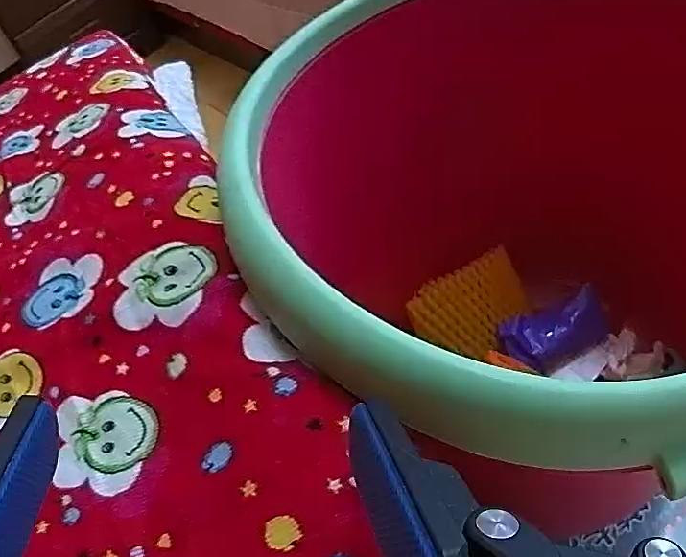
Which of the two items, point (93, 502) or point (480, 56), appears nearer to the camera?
point (93, 502)

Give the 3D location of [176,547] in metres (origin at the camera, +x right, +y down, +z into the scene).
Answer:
(-0.039, 0.069, 0.136)

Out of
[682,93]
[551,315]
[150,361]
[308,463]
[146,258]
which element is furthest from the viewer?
[551,315]

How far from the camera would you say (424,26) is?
0.905 ft

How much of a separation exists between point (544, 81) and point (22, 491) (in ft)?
0.988

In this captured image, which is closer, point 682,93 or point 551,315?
point 682,93

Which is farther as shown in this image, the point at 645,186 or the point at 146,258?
the point at 645,186

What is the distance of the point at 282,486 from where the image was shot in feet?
0.454

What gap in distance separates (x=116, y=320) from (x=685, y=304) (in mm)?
318

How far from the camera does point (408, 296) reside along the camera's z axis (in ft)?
1.236

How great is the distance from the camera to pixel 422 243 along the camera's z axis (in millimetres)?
366

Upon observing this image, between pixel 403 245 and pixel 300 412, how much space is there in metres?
0.217

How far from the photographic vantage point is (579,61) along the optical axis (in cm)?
27.9

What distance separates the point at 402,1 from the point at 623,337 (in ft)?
0.795

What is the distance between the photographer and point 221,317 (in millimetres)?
178

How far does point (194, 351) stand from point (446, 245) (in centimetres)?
23.5

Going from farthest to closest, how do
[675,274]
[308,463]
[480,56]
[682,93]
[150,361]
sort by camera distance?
1. [675,274]
2. [480,56]
3. [682,93]
4. [150,361]
5. [308,463]

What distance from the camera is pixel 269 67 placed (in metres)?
0.231

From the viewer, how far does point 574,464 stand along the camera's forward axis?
134 mm

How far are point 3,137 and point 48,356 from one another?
0.215 m

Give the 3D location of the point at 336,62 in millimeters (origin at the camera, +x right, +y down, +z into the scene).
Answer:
(0, -97, 258)

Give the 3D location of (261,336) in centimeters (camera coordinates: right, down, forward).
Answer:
(-2.3, 1.7, 17.1)

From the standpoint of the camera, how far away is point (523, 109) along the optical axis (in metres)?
0.311
